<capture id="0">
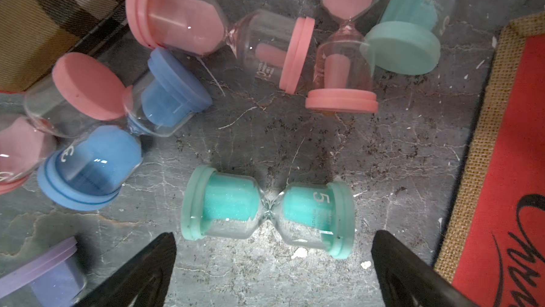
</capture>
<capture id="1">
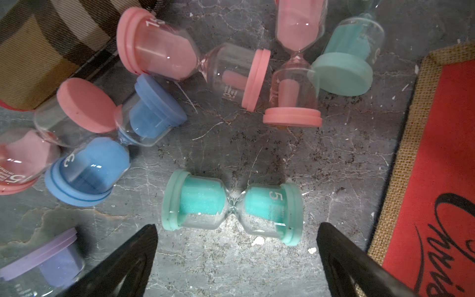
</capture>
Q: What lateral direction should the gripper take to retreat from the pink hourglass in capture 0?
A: right
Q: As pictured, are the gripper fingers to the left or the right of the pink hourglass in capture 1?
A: right
